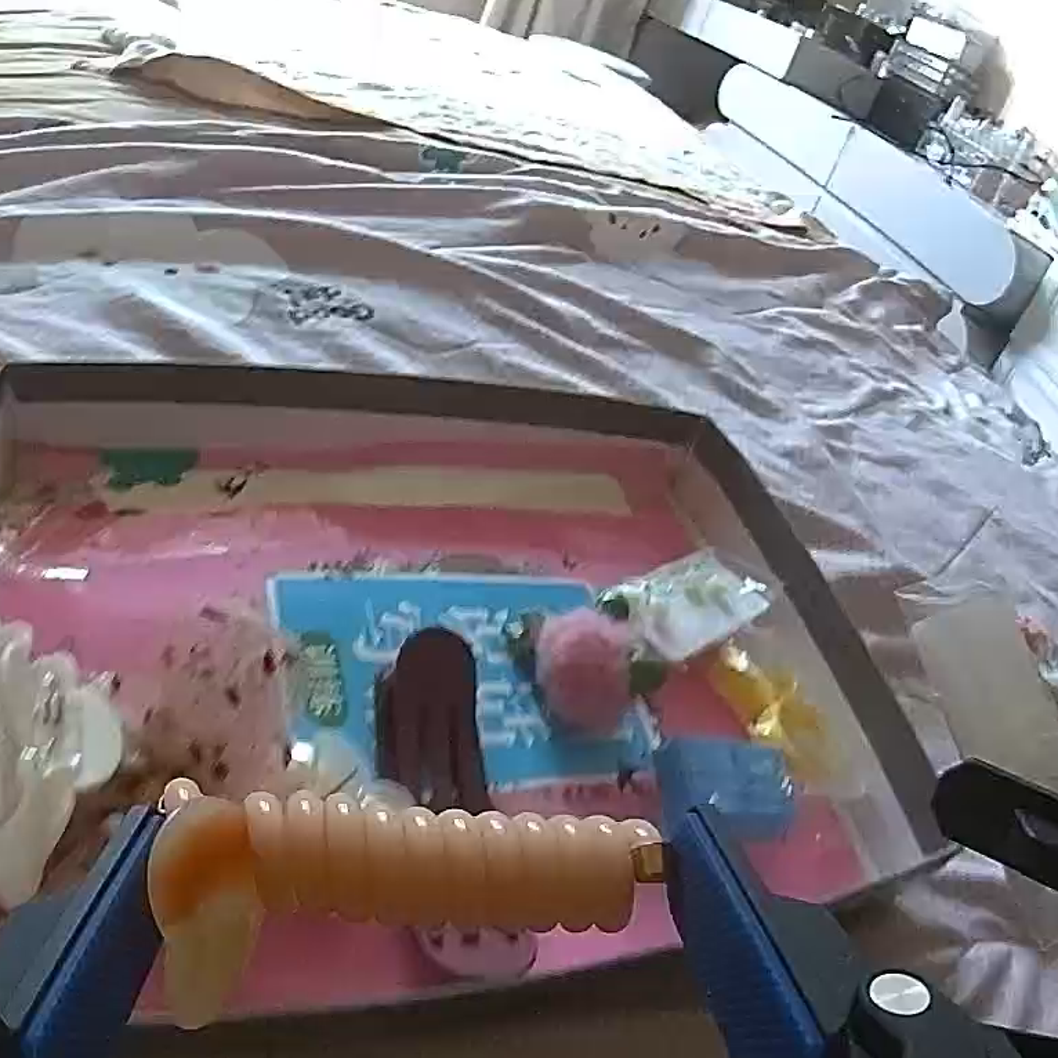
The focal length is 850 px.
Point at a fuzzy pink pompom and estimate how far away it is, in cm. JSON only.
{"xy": [583, 651], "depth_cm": 25.4}
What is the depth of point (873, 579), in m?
0.345
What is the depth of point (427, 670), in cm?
24.5
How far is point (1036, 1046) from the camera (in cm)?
6.4
